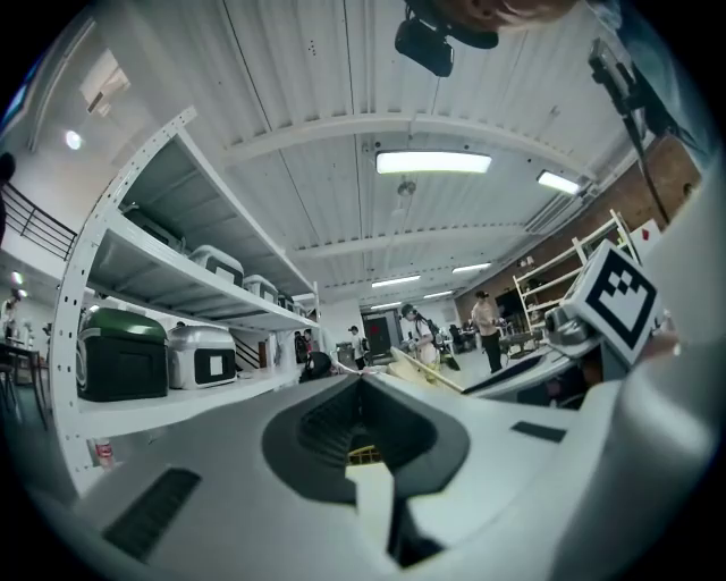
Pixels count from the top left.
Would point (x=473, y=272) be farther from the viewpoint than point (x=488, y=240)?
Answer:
Yes
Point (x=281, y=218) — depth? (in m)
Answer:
2.08 m
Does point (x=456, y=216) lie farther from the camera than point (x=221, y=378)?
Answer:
Yes
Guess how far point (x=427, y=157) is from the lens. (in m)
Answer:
1.19 m
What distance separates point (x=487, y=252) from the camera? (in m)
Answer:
4.01 m
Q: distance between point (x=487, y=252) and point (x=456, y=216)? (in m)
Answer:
2.33 m
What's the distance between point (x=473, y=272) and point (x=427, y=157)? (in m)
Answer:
4.34 m
